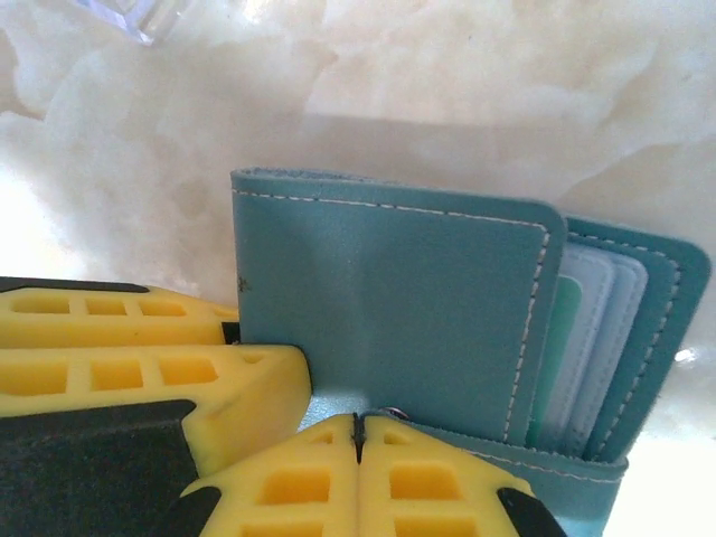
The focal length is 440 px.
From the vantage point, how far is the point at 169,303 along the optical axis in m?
0.108

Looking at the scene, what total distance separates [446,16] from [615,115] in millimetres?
33

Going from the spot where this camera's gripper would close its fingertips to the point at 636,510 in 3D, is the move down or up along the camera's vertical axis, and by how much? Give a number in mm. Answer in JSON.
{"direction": "down", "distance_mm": 17}

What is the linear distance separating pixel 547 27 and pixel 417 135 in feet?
0.091

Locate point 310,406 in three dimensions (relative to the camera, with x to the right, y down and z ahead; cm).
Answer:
(-1.1, 3.0, 9.9)

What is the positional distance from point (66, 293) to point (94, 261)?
0.153 ft

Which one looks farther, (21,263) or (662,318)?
(21,263)

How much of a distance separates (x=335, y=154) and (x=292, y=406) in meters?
0.054

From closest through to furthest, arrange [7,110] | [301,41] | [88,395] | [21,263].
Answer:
[88,395], [301,41], [7,110], [21,263]

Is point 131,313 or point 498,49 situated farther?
point 131,313

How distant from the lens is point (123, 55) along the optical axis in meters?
0.107

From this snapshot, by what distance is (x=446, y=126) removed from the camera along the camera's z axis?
8.3cm

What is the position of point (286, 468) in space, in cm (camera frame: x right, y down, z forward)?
(-1.1, 3.1, 7.0)

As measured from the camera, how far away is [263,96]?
96mm

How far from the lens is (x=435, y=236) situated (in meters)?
0.076

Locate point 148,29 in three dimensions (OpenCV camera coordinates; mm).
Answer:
(-49, -57, 101)

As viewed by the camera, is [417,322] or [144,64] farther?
[144,64]

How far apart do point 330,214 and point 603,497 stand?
73mm

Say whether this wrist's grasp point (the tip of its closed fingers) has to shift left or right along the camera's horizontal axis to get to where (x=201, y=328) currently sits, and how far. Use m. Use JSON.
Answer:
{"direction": "left", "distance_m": 0.036}

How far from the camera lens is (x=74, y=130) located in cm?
12.3

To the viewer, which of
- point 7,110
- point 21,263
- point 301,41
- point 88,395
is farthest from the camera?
point 21,263

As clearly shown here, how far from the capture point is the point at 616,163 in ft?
0.245

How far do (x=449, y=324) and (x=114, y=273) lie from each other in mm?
111

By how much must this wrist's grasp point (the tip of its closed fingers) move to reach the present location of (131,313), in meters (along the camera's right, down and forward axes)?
(-0.051, -0.026, 0.004)

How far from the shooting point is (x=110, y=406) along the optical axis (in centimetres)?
6.5

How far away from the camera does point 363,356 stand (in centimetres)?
8.9

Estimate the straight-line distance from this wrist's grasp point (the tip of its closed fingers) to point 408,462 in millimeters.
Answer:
25
